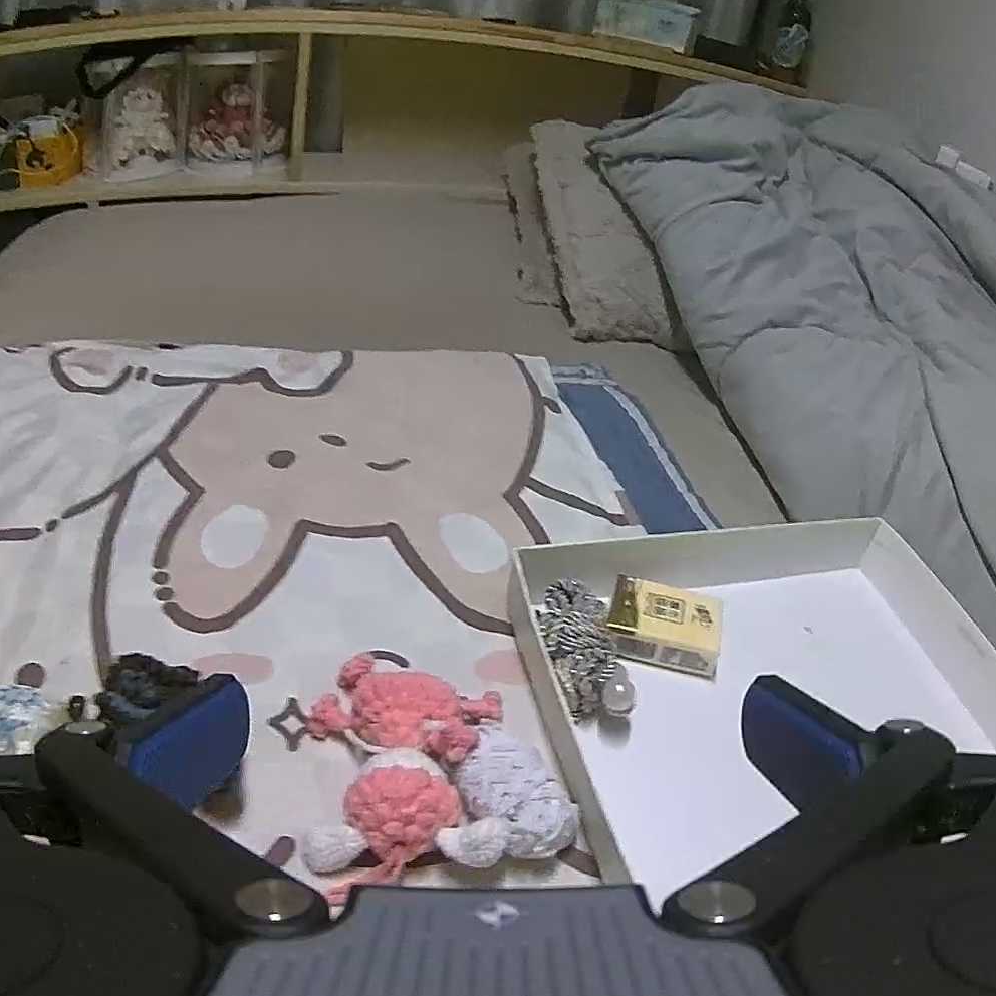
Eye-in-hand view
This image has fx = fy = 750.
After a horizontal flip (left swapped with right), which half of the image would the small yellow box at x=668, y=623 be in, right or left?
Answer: left
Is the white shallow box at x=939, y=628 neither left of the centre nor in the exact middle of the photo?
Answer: yes
